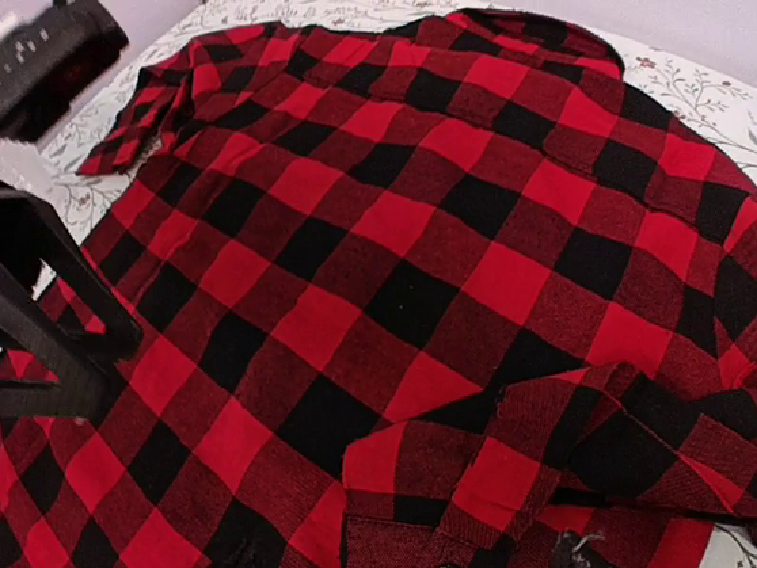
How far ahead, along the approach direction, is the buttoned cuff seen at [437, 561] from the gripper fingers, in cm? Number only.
5.8
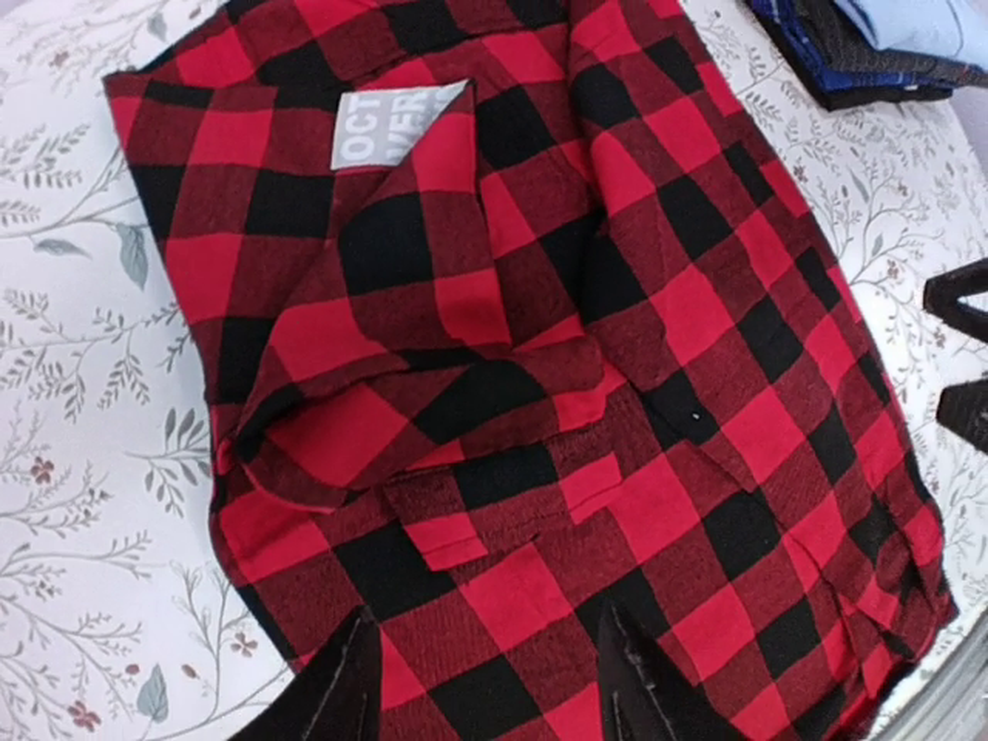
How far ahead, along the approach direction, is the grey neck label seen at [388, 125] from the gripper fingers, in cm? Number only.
19.9
